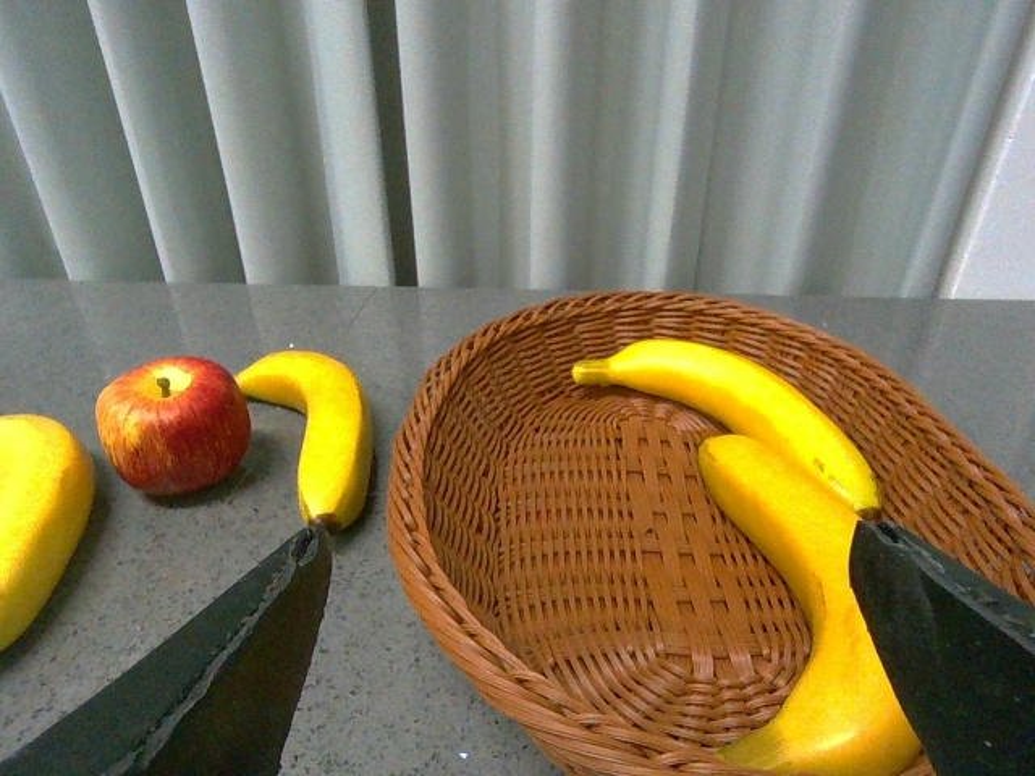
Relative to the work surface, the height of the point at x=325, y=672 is 0.0 inches.
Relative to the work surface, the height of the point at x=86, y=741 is 6.7 inches.
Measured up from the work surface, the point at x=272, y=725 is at 5.9 inches.
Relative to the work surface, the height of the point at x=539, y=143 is 5.2 inches.
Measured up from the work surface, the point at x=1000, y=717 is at 6.3 inches.
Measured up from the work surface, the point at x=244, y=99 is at 6.6 inches.
